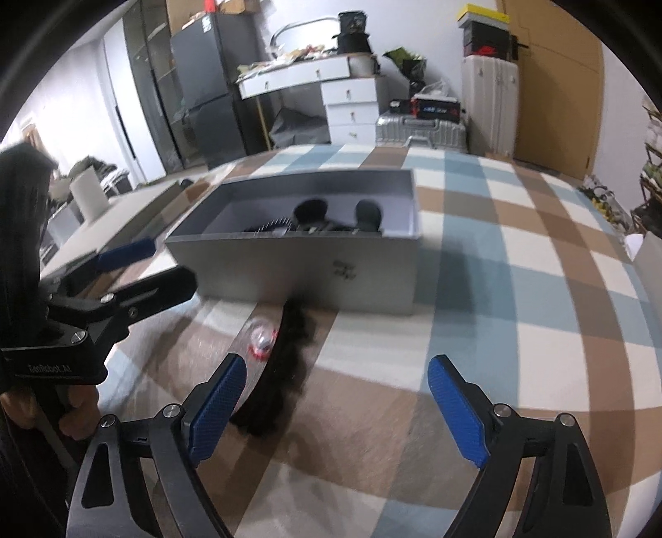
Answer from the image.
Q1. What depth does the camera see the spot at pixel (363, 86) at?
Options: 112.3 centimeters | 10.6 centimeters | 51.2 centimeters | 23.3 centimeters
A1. 112.3 centimeters

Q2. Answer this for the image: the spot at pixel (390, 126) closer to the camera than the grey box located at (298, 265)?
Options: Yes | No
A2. No

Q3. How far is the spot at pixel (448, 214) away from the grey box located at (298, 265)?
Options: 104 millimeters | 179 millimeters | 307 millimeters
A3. 179 millimeters

